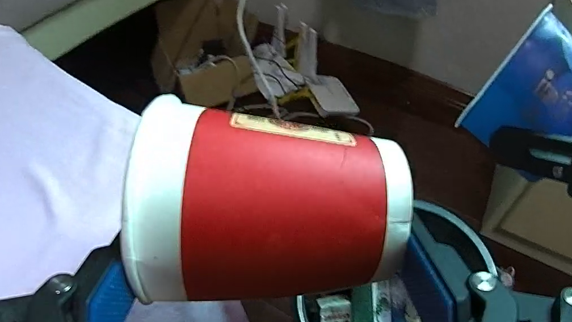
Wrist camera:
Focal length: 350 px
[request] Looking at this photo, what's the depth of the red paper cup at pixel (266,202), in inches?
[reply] 3.5
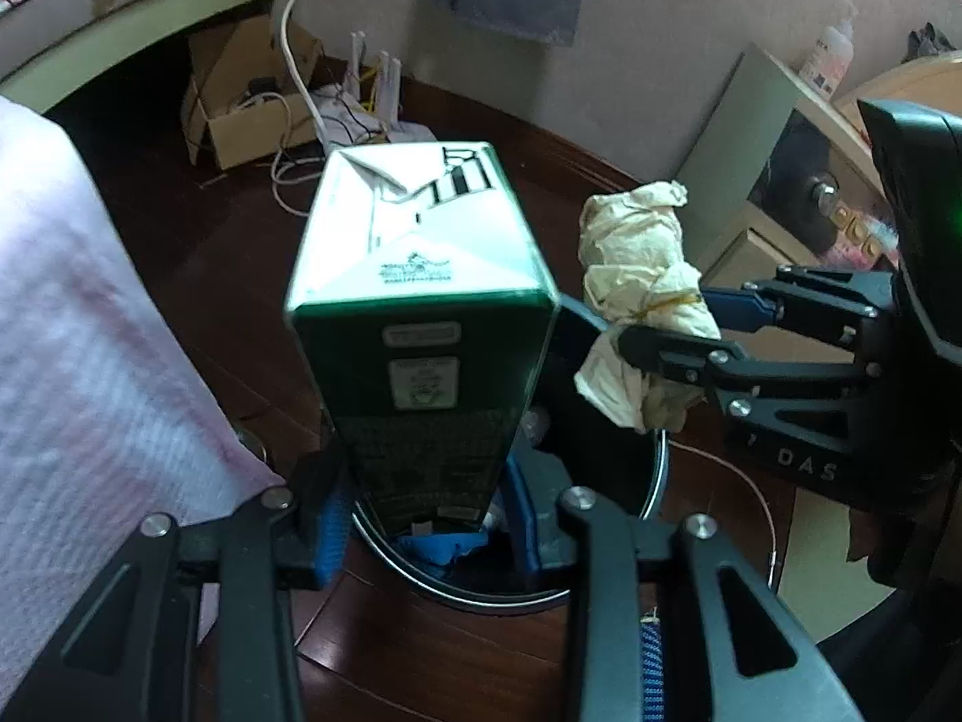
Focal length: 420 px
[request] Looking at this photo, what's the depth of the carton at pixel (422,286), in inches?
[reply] 2.2
